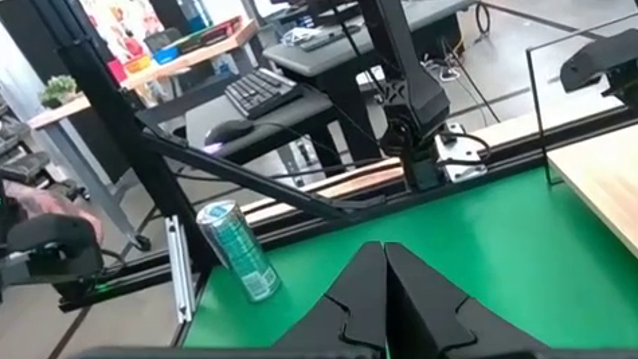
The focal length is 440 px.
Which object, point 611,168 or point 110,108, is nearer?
point 611,168

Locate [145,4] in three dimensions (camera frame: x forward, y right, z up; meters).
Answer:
(3.505, -1.358, 1.371)

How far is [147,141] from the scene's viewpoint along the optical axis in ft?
1.974

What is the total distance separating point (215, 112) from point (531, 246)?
104.9cm

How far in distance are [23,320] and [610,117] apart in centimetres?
324.4

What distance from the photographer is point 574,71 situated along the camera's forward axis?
0.955 feet

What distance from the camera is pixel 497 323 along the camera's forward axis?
0.210 feet

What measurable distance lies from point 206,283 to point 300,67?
62.2 cm

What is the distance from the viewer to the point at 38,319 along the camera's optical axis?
106.22 inches

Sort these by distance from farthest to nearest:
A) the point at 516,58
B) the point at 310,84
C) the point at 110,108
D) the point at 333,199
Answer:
the point at 516,58, the point at 310,84, the point at 333,199, the point at 110,108

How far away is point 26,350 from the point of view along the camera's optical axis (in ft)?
8.003

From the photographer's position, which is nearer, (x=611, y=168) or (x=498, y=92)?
(x=611, y=168)

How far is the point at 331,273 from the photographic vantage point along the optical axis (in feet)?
1.885

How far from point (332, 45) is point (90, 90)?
2.358 ft

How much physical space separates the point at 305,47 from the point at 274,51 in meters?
0.221

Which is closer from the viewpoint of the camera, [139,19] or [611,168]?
[611,168]

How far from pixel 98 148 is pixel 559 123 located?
348.1 cm

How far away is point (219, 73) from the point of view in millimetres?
2590

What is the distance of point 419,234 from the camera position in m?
0.572

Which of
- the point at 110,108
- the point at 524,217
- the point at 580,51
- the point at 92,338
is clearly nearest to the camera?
the point at 580,51

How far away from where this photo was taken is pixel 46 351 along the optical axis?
234.4 cm

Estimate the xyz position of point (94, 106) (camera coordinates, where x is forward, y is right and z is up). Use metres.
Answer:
(0.578, -0.289, 0.094)

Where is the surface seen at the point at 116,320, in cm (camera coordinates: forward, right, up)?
(235.3, -107.6, -75.1)
